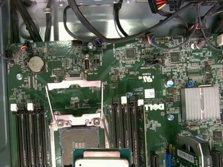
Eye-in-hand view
1. Looking at the picture, what's the actual width of the finned silver heatsink at pixel (199, 103)?
about 46 mm
